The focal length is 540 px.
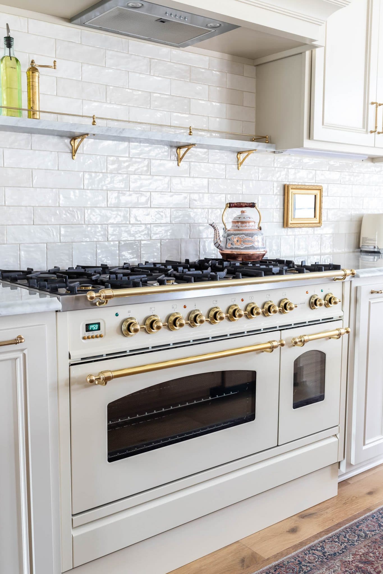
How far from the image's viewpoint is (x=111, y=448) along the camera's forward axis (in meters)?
1.62

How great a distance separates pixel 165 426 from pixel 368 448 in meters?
1.23

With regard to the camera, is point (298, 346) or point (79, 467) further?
point (298, 346)

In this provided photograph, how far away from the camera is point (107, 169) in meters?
2.27

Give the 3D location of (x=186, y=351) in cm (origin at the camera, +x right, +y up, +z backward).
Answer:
(-2, -21, -176)

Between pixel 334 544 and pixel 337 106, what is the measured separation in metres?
1.92

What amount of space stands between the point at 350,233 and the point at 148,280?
1929 mm

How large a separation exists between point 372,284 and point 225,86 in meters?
1.19

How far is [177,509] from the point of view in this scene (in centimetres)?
179

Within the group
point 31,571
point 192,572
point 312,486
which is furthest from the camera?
point 312,486

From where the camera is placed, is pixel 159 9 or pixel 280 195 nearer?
pixel 159 9

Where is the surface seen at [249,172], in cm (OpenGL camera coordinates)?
(29, 59, -276)

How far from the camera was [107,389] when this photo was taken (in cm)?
158

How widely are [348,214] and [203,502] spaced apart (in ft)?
6.77

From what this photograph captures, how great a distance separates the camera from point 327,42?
98.4 inches

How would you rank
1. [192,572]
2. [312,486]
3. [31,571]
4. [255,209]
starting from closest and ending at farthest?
[31,571]
[192,572]
[312,486]
[255,209]

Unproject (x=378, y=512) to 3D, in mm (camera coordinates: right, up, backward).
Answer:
(774, -933, -2227)

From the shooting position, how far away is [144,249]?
2.42 m

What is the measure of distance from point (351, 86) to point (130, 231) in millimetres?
1314

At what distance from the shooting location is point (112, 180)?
2.29 m

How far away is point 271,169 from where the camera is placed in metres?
2.85

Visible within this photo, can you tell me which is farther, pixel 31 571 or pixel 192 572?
pixel 192 572

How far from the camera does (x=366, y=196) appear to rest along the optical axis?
3385 mm
